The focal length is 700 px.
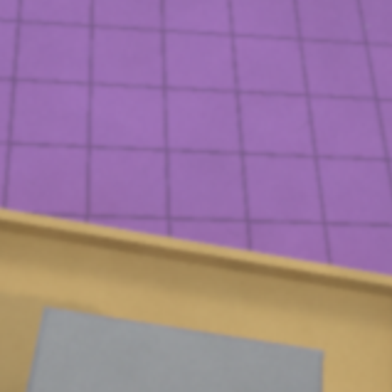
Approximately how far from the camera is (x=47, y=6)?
310mm

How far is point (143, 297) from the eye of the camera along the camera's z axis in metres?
0.246

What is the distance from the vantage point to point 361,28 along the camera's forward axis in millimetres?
331

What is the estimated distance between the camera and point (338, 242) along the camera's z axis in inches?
10.74

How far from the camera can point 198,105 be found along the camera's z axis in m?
0.296

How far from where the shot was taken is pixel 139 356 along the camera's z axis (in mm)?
161

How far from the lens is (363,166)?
0.293 m

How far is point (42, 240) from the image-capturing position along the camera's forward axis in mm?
251
